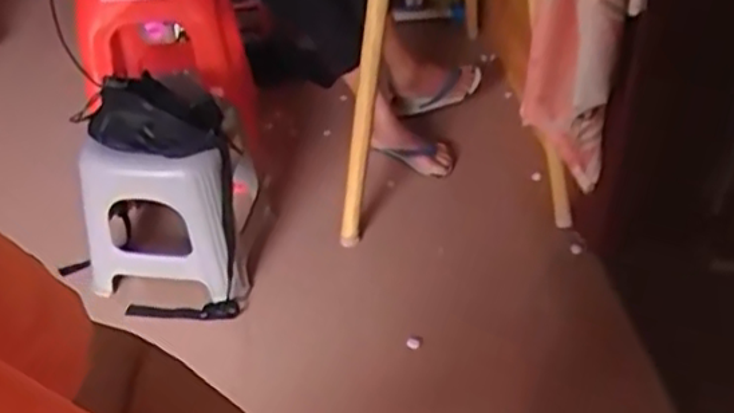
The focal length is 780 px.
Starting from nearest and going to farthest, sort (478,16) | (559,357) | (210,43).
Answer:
(210,43), (559,357), (478,16)

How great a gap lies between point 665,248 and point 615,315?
8.66 inches

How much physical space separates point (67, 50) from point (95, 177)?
1.087 feet

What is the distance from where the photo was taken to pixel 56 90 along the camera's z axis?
156.1 cm

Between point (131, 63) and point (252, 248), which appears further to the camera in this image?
point (131, 63)

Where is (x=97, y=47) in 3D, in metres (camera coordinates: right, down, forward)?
(-0.511, -0.301, 1.469)

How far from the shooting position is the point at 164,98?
4.380 feet

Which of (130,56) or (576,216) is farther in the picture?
(130,56)

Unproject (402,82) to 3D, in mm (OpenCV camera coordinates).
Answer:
(84, -294, 1840)

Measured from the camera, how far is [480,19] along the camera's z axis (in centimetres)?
216.8

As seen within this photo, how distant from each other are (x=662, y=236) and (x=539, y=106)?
1.218 ft

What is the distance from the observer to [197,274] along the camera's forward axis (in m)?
1.430

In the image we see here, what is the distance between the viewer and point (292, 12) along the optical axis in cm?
170.0

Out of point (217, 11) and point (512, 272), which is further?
point (512, 272)

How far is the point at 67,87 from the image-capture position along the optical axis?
154.1 centimetres

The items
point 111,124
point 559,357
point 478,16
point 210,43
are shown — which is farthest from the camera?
point 478,16

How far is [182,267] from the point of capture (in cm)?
143.1

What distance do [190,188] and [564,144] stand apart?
2.284 ft

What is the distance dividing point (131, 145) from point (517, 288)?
1.013 m

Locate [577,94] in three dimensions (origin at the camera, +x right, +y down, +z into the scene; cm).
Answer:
(35.1, -18.6, 129.1)

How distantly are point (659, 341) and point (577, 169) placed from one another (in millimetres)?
462

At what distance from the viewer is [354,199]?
151.9cm

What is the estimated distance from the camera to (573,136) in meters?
1.426
